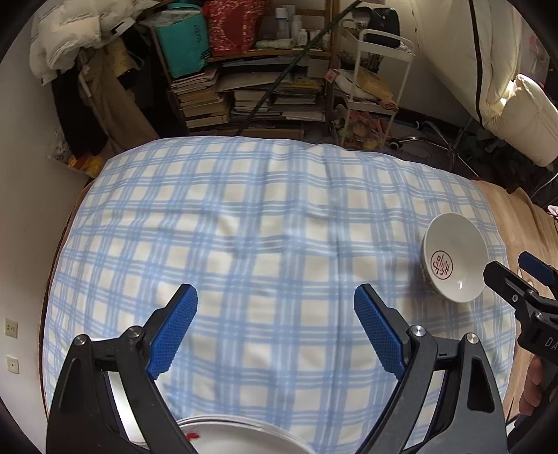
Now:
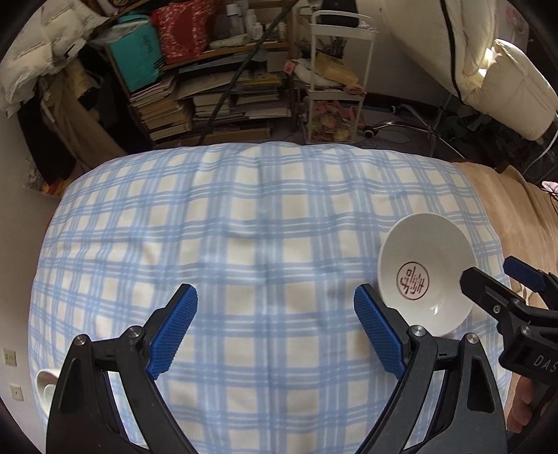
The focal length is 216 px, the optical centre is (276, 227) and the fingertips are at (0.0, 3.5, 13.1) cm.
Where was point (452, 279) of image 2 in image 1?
[470, 267]
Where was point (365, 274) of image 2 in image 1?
[409, 255]
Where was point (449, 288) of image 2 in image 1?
[467, 273]
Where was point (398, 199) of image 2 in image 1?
[430, 203]
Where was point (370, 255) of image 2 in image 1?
[412, 242]
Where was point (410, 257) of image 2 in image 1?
[440, 247]
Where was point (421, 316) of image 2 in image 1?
[448, 291]
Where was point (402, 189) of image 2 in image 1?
[433, 196]
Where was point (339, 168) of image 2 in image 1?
[388, 173]
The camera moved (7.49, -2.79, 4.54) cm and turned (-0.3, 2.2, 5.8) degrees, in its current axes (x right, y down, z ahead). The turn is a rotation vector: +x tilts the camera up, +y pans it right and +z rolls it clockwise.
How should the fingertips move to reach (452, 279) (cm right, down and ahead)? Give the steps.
Same point in image 1: (470, 267)
Lens distortion: too large to triangulate
Estimated depth: about 16.1 cm
Right of the camera: about 18.0 cm
Down from the camera: about 5.3 cm
From the fingertips = (right, down, depth) - fingertips = (18.0, 5.3, 16.1) - (0.0, 3.5, 13.1) = (18.0, 1.8, 3.0) cm
Between the fingers? no
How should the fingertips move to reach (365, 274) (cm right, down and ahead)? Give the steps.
Same point in image 1: (409, 255)
Lens distortion: too large to triangulate
Estimated depth: about 19.5 cm
Right of the camera: about 8.7 cm
Down from the camera: about 4.6 cm
From the fingertips = (right, down, depth) - fingertips = (8.7, 4.6, 19.5) - (0.0, 3.5, 13.1) = (8.7, 1.1, 6.4) cm
Between the fingers? no
